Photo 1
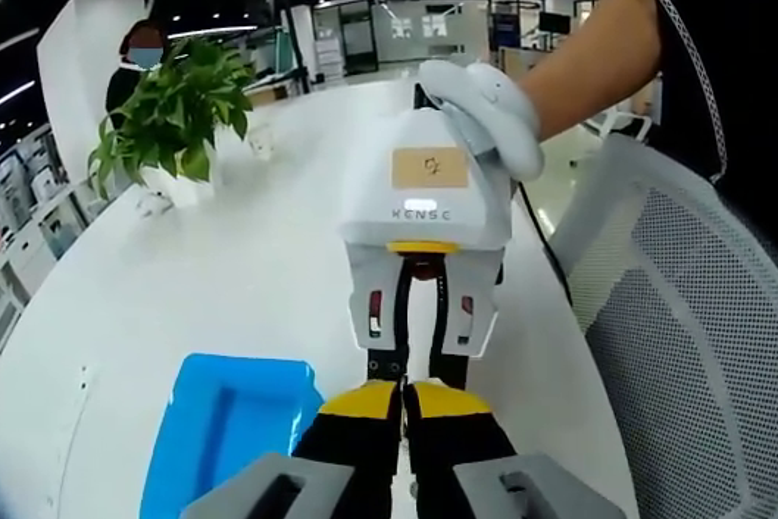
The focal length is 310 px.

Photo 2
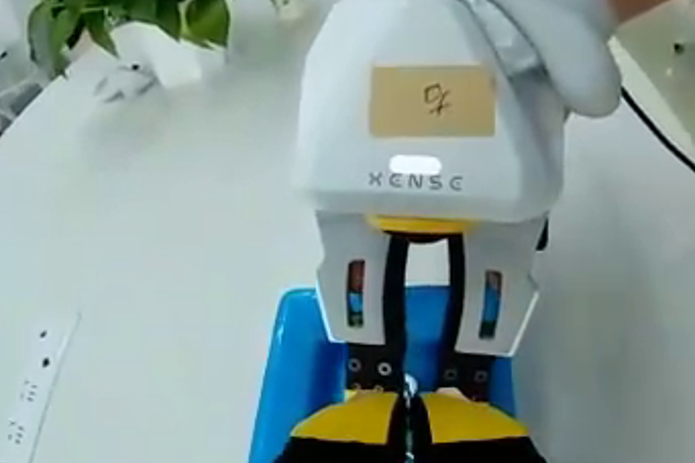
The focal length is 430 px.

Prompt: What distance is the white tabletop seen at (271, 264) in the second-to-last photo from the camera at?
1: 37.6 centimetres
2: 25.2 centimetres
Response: 1

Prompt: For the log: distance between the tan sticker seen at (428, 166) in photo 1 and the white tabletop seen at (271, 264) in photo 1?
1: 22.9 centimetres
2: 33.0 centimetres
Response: 2

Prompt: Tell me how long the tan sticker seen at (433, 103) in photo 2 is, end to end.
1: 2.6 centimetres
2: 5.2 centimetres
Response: 1

